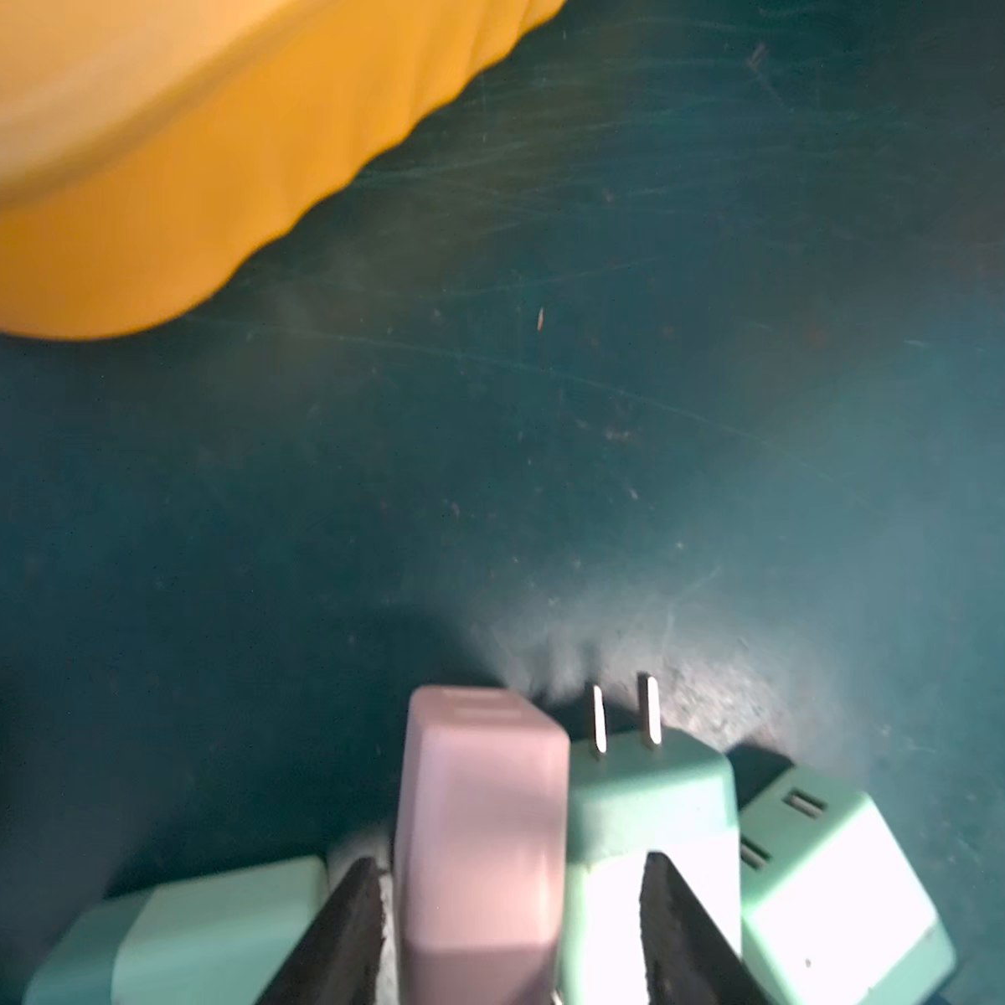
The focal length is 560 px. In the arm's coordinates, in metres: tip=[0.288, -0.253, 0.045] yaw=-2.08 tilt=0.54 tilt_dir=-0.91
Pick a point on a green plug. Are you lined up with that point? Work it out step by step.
Green plug: pixel (651, 792)
Spot straight below the gripper: (512, 851)
Error right in the picture ~ 0.028 m
Error up in the picture ~ 0.004 m
Picture right, in the arm's axes = (cos(yaw), sin(yaw)) = (cos(-2.08), sin(-2.08)) = (-0.487, -0.873)
Picture up, in the arm's axes = (-sin(yaw), cos(yaw)) = (0.873, -0.487)
Move = error right * picture right + error up * picture up = 0.028 * (-0.487, -0.873) + 0.004 * (0.873, -0.487) = (-0.010, -0.026) m
Goal = tip + move = (0.288, -0.253) + (-0.010, -0.026) = (0.278, -0.279) m
Length of the move = sqrt((-0.010)**2 + (-0.026)**2) = 0.028 m
Lined up (within 0.02 m)? 0.028 >= 0.02, so no
